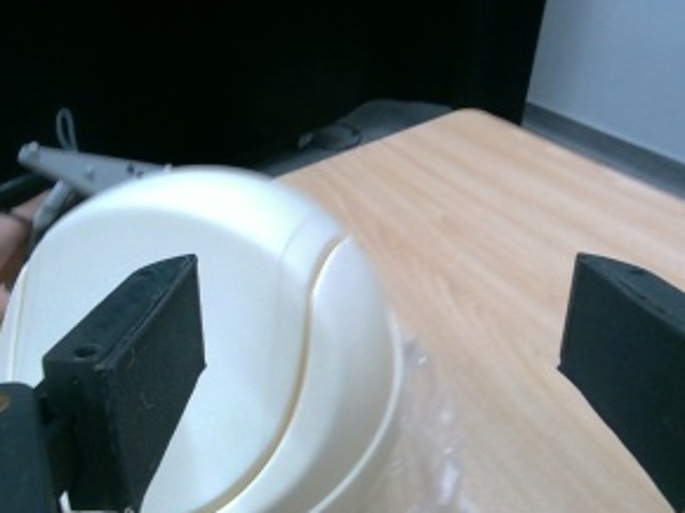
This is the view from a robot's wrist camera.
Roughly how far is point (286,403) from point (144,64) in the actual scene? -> Close to 49.0 inches.
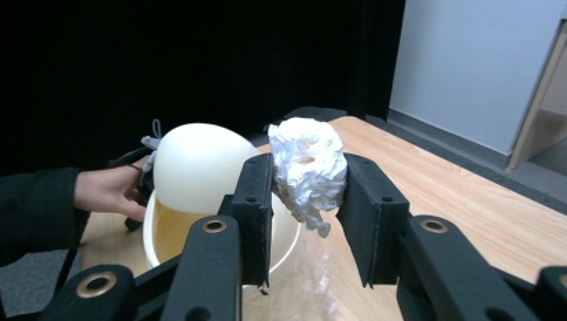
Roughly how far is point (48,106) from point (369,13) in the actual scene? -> Close to 55.5 inches.
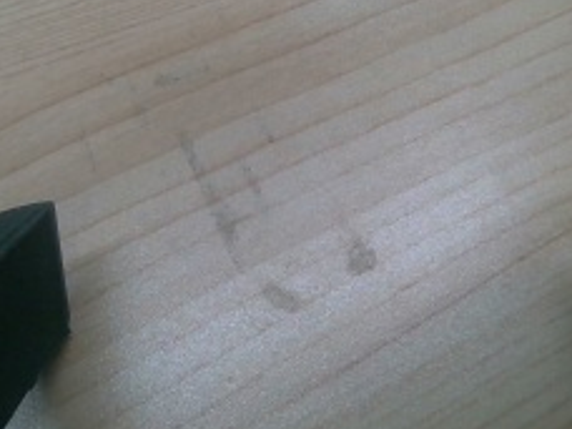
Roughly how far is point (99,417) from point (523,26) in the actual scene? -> Close to 5.3 inches.
